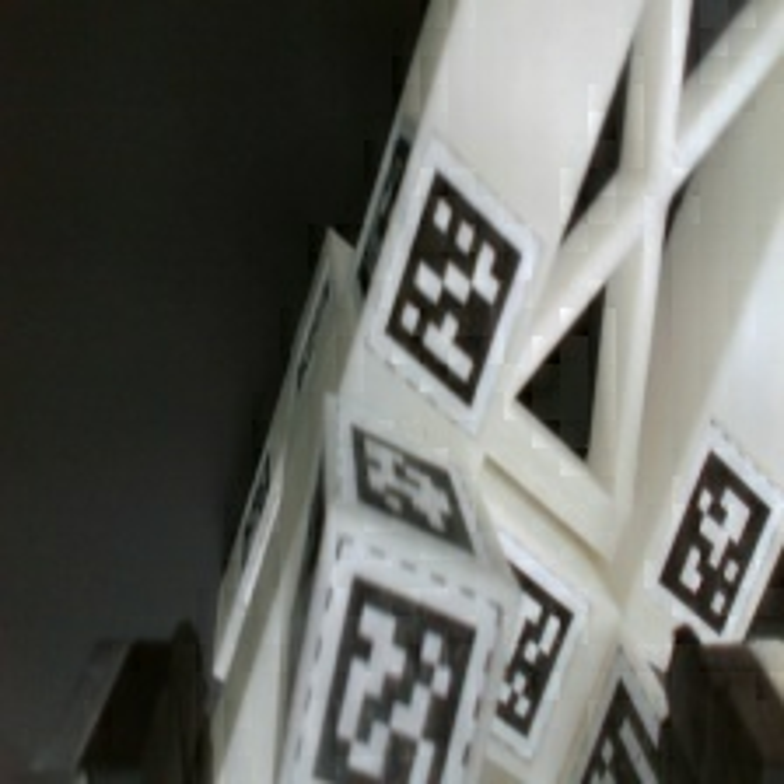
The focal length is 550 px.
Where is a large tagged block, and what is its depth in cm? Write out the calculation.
Pixel: (411, 596)
Endpoints: (309, 592), (504, 618)
Size in the image = sqrt((504 - 309)^2 + (618 - 592)^2) = 197 px
Actual size ≈ 2.9 cm
Depth = focal length * actual size / size in the image = 550 * 2.9 / 197 = 8.1 cm
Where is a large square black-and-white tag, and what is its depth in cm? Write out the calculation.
Pixel: (460, 264)
Endpoints: (391, 265), (517, 307)
Size in the image = sqrt((517 - 391)^2 + (307 - 265)^2) = 133 px
Actual size ≈ 2.5 cm
Depth = focal length * actual size / size in the image = 550 * 2.5 / 133 = 10.3 cm
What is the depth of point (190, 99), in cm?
18.3
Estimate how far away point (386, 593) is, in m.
0.08
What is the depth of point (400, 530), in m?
0.08
